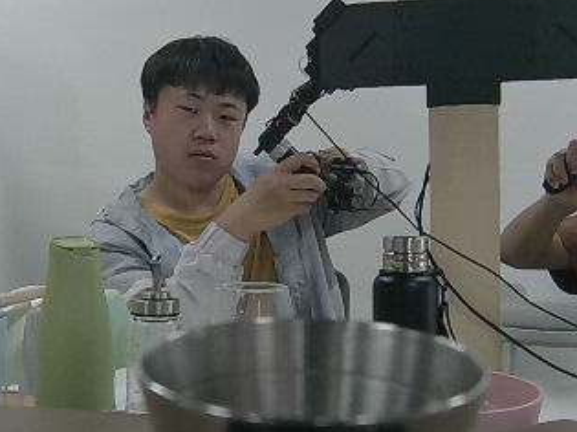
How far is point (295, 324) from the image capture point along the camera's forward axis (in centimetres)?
27.5

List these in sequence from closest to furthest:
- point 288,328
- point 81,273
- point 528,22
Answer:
point 288,328 < point 81,273 < point 528,22

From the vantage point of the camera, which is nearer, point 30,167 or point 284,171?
point 284,171

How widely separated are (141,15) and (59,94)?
0.36 meters

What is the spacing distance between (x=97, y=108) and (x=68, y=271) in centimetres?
199.5

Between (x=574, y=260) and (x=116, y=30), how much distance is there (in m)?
1.59

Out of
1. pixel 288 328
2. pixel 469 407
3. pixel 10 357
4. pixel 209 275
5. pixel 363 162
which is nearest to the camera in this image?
pixel 469 407

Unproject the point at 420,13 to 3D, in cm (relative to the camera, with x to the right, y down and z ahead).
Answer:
(18.2, -28.0, 119.3)

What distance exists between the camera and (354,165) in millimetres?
1356

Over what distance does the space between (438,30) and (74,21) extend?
173.8 cm

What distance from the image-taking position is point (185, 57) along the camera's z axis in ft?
4.55

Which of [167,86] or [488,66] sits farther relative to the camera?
[167,86]

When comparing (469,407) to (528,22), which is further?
(528,22)

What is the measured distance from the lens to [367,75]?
3.994 ft

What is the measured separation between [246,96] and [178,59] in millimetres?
132

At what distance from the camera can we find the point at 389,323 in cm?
91.9

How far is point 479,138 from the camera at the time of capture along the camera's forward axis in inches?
46.61

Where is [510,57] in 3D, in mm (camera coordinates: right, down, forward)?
(298, -214, 1173)

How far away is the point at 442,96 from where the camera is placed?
119.7cm

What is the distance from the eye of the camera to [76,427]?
2.013 ft

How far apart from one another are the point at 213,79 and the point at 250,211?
0.838ft

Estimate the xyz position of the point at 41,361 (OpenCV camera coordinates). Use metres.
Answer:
(-0.213, 0.126, 0.723)

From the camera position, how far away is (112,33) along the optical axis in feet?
8.61
